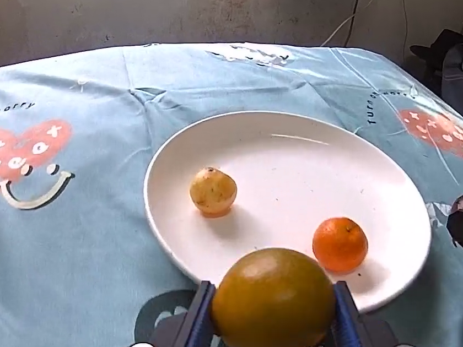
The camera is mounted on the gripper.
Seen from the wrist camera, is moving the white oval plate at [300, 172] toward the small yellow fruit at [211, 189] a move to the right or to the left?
Left
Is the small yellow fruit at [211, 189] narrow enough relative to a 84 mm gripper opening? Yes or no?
Yes
